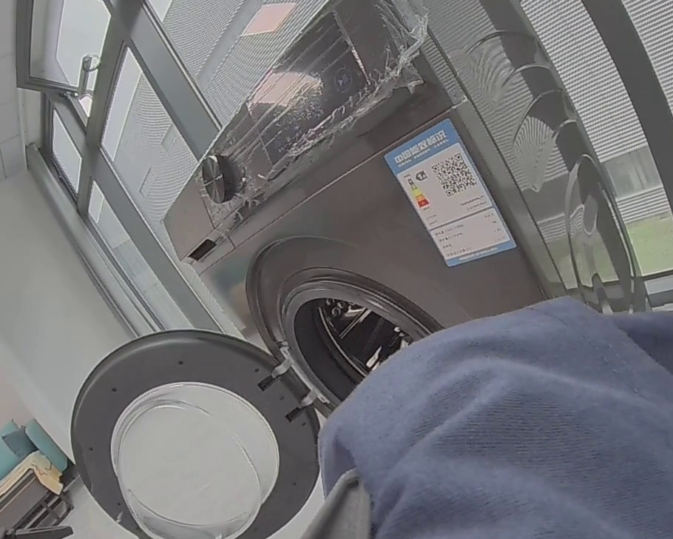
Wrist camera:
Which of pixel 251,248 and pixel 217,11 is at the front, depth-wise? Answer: Pixel 251,248
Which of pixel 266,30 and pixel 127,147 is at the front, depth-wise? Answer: Pixel 266,30
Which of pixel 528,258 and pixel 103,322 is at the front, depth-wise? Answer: Pixel 528,258
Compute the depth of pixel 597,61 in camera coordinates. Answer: 0.67 m
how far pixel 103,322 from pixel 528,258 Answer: 4.27 m
